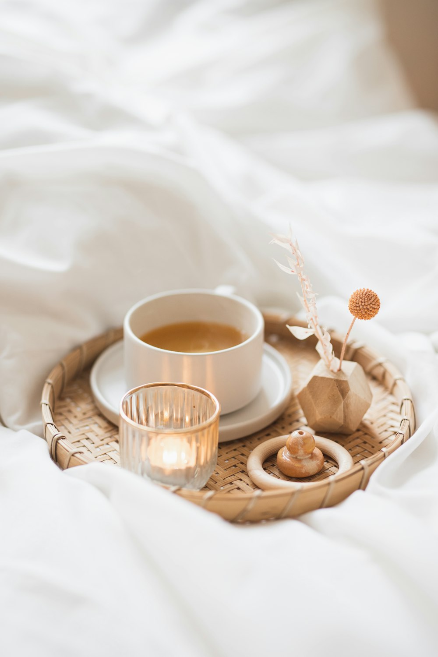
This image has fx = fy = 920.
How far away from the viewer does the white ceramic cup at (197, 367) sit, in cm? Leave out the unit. 71.3
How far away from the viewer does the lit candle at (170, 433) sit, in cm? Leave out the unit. 63.3
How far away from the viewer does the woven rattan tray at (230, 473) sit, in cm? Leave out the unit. 69.7
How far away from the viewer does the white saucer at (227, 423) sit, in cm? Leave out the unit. 73.8
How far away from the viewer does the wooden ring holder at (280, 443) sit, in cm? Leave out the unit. 71.6
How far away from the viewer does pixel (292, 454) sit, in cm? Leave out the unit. 68.5
